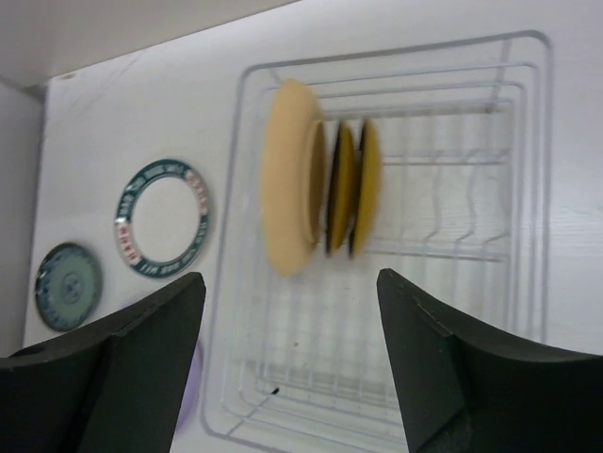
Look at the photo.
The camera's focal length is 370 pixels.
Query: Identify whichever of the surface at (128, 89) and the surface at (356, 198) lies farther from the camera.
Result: surface at (128, 89)
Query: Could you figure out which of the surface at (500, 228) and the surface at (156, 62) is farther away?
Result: surface at (156, 62)
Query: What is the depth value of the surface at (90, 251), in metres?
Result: 0.622
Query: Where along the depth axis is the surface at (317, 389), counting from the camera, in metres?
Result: 0.454
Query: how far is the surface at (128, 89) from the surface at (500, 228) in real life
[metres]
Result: 0.621
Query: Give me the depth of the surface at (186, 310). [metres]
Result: 0.126
